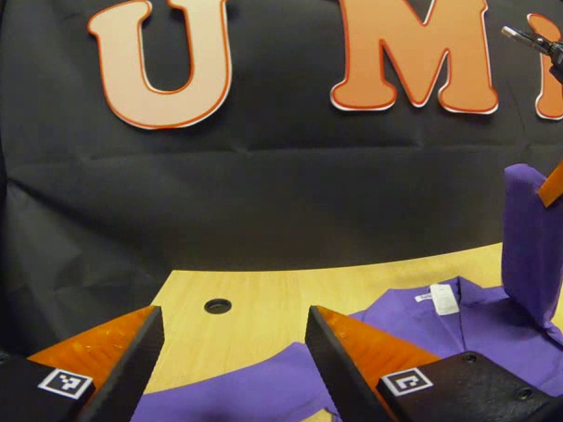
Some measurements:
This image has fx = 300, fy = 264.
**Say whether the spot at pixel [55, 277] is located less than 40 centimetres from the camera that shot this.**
no

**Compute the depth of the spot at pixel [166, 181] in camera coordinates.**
It's 61.2 centimetres away.

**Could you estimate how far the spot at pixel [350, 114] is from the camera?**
Estimated at 52.7 centimetres.

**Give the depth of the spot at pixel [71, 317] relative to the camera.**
About 66.4 centimetres from the camera.

